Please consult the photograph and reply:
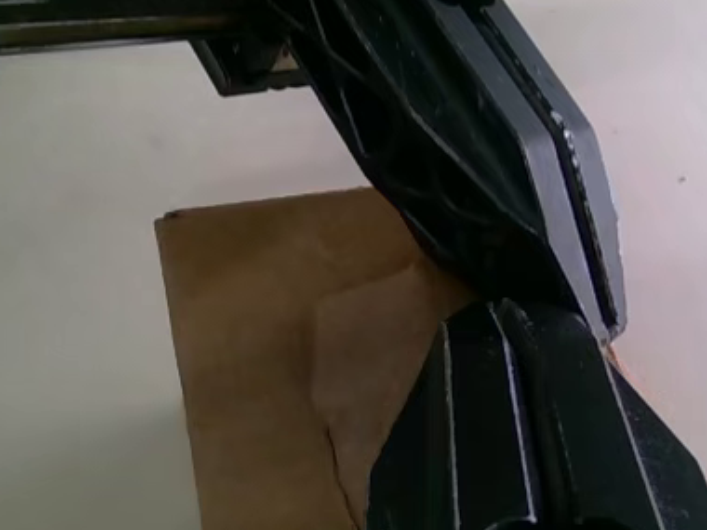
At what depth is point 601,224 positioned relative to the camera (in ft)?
0.324

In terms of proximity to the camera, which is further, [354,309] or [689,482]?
[354,309]

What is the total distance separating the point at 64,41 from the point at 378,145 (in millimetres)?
47

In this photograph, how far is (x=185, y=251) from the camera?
126mm

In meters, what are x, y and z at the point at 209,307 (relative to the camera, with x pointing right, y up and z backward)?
(-0.023, -0.007, -0.120)

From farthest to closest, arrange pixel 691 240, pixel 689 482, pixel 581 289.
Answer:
pixel 691 240, pixel 581 289, pixel 689 482

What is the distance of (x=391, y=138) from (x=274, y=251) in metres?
0.032

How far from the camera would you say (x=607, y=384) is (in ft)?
0.243

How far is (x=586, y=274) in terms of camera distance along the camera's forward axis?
9.5 cm

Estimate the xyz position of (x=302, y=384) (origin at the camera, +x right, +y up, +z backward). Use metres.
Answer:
(-0.008, -0.018, -0.111)

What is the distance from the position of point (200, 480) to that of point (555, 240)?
6.0cm

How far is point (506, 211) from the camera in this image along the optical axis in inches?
3.68

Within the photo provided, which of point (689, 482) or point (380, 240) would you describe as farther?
point (380, 240)

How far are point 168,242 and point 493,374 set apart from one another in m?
0.068

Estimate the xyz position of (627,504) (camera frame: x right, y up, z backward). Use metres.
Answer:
(0.023, -0.020, -0.058)

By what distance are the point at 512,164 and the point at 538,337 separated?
2.3 centimetres

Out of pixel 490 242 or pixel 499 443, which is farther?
pixel 490 242

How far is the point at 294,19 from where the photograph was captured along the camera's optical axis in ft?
0.374

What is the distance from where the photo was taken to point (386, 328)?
0.357 ft

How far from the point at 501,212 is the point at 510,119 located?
1.2cm

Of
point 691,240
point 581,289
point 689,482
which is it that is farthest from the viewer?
point 691,240

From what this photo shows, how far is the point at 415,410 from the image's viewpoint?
75 mm

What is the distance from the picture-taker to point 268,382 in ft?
0.369
